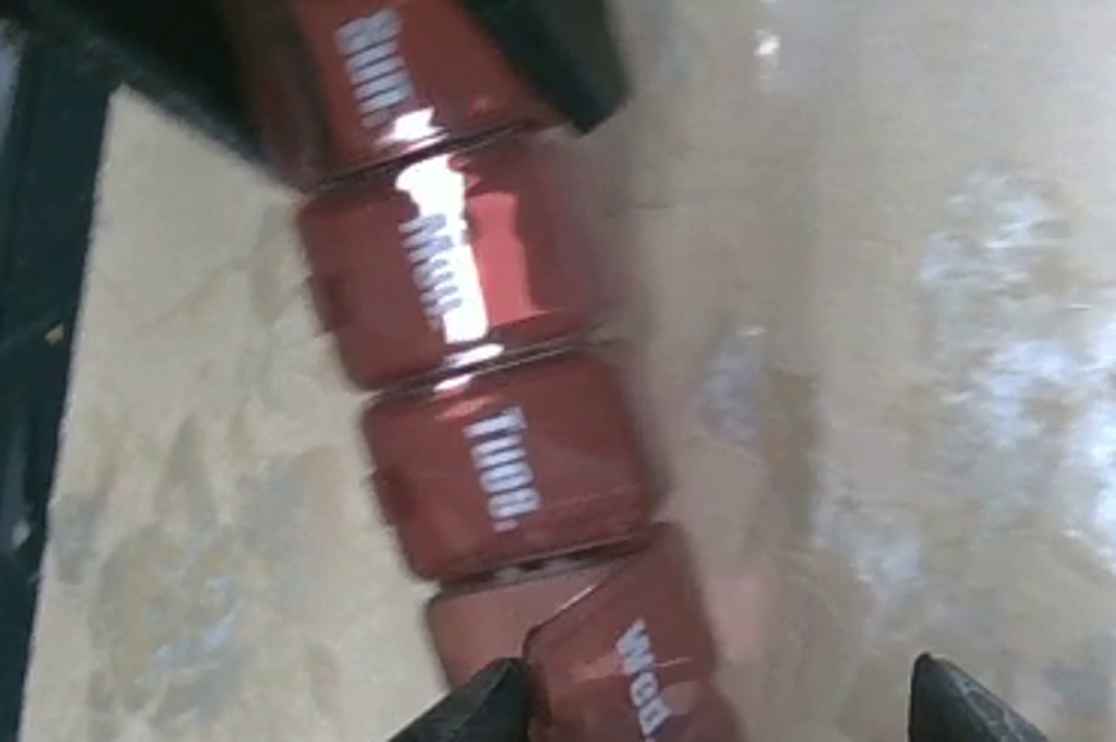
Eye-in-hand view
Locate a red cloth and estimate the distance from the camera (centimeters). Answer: not in frame
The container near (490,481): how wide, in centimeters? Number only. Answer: 3.8
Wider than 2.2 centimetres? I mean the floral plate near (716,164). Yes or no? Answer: floral plate not found
